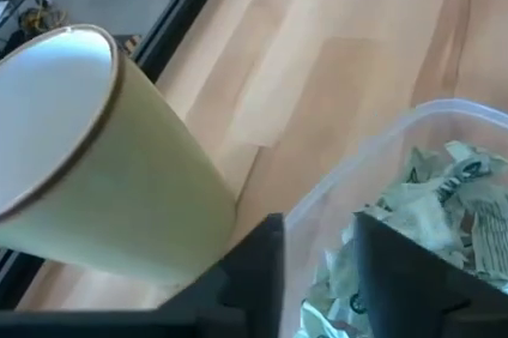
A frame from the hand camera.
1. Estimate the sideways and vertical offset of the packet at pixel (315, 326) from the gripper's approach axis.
The sideways and vertical offset from the gripper's axis to the packet at pixel (315, 326) is 0.3 cm right and 6.9 cm down.
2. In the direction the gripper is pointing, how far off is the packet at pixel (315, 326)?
The gripper's remaining advance to be level with the packet at pixel (315, 326) is 3.8 cm.
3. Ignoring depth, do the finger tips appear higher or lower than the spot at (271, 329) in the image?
In the image, the finger tips appear higher than the spot at (271, 329).
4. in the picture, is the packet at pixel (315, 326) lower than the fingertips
Yes.
